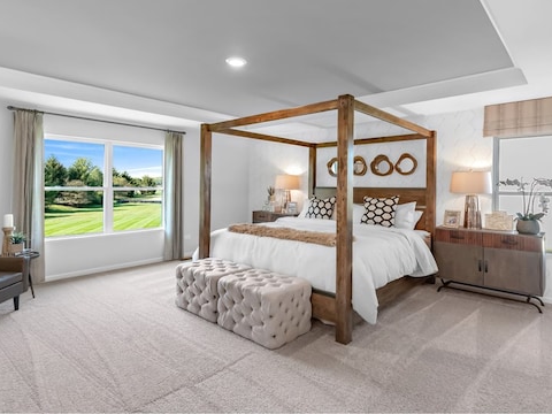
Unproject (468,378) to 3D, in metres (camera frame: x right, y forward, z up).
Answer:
(1.33, 2.47, -1.19)

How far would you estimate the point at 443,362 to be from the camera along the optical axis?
2690 mm

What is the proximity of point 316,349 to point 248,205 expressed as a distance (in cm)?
506

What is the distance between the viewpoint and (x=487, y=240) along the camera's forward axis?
4.20m

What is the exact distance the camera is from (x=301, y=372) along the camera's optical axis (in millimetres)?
2519

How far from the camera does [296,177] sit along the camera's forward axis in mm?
6562

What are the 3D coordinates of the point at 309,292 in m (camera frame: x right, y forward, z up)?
(0.31, 3.24, -0.79)

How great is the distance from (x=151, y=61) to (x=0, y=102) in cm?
245

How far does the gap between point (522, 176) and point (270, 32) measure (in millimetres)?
3695

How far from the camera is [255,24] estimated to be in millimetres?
2484

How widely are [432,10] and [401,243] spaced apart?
244cm

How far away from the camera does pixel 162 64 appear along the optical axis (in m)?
3.33

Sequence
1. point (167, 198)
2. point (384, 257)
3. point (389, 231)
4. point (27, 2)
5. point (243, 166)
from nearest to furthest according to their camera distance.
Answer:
point (27, 2) → point (384, 257) → point (389, 231) → point (167, 198) → point (243, 166)

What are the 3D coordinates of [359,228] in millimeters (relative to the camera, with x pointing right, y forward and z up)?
(1059, 4515, -271)

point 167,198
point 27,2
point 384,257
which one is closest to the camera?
point 27,2

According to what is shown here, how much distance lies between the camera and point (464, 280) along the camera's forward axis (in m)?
4.37

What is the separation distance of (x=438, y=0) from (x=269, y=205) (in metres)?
4.95

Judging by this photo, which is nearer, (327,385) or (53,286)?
(327,385)

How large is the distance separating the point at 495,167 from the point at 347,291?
9.61 feet

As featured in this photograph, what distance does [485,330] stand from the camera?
3.31 metres

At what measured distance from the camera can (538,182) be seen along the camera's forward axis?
4229 millimetres

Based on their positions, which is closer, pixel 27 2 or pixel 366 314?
pixel 27 2

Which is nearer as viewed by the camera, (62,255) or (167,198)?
(62,255)
